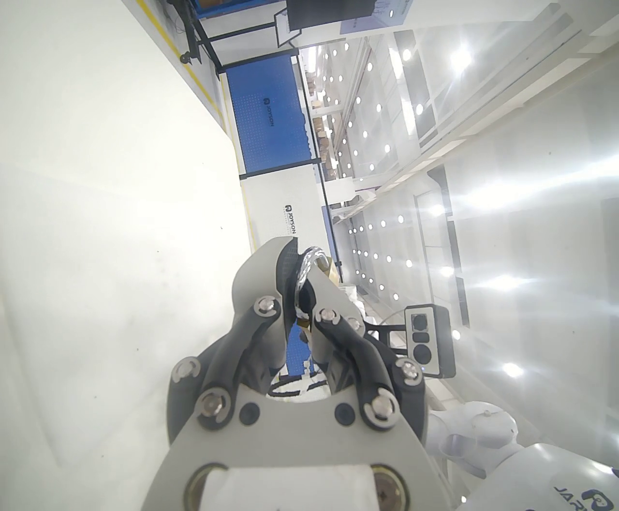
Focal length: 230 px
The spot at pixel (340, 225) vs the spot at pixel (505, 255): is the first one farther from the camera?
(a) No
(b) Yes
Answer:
(b) Yes
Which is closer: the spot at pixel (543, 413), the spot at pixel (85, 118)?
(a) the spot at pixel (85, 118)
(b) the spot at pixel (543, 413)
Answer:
(a) the spot at pixel (85, 118)
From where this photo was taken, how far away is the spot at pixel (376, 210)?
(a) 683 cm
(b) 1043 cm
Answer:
(a) 683 cm
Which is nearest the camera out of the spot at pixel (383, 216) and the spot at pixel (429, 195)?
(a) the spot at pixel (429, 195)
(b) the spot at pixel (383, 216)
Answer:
(a) the spot at pixel (429, 195)
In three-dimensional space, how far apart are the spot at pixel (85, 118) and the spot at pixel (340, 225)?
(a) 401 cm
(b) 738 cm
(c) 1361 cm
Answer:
(b) 738 cm
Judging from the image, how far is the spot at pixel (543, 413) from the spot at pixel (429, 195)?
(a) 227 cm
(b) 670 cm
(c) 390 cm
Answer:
(c) 390 cm
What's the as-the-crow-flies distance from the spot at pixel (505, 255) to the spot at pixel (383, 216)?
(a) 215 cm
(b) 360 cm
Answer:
(b) 360 cm
